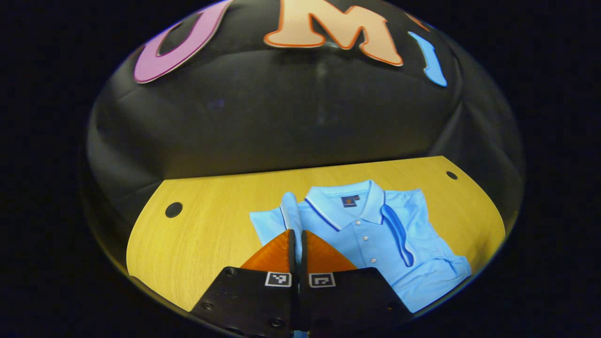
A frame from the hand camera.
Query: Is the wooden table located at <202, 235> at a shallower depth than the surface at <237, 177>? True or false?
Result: true
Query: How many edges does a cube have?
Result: 12 edges
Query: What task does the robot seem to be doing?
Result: Folding a piece of clothing.
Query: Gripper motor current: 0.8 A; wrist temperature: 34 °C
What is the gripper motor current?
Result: 0.8 A
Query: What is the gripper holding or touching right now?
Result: It seems to be pinching part of the light blue garment between its fingers.
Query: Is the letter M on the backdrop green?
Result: No, it's a peach-orange colour.
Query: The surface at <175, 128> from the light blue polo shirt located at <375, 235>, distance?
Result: 447 mm
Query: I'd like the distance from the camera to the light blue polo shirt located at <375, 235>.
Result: 195 mm
